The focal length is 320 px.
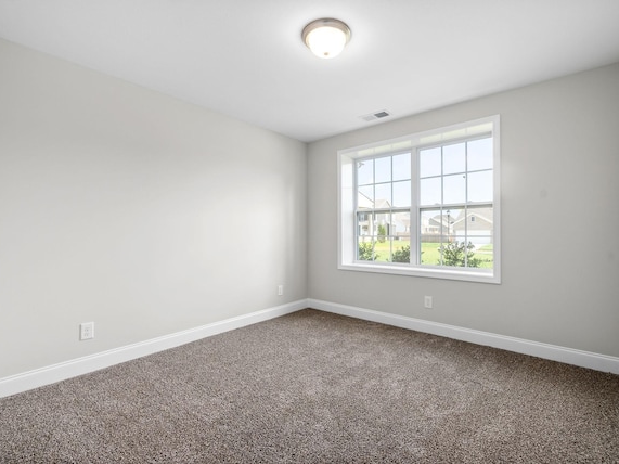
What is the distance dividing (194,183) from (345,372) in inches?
94.2

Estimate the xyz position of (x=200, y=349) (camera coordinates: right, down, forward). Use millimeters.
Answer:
(-1065, 1145, 3100)

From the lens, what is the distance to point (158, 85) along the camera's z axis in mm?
2961

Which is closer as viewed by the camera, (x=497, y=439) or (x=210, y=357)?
(x=497, y=439)

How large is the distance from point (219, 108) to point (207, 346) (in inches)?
99.5

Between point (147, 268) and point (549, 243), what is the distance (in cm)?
369

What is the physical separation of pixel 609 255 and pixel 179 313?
3.88m

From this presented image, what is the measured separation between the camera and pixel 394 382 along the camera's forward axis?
7.89ft

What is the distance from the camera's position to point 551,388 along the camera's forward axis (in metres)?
2.25

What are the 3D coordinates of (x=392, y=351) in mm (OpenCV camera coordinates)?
(799, 1143, 3001)

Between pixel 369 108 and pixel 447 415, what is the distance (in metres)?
2.95

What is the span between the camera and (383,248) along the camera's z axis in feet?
13.9

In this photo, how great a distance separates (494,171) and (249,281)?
9.74ft

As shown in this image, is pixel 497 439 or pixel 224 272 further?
pixel 224 272

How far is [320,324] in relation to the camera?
3.87 meters

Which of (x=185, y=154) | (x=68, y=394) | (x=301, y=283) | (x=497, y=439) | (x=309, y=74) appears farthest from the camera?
(x=301, y=283)

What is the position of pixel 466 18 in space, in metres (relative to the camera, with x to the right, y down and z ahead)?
(1.01, -1.37, 2.01)

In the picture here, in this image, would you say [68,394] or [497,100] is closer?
[68,394]

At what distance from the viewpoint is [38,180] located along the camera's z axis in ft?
7.91

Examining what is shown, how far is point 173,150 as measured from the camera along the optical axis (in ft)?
10.6

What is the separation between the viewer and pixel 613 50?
232cm

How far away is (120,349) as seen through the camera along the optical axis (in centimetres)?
281

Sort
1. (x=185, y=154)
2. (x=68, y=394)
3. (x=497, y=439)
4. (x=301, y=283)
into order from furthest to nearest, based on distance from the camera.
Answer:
(x=301, y=283), (x=185, y=154), (x=68, y=394), (x=497, y=439)
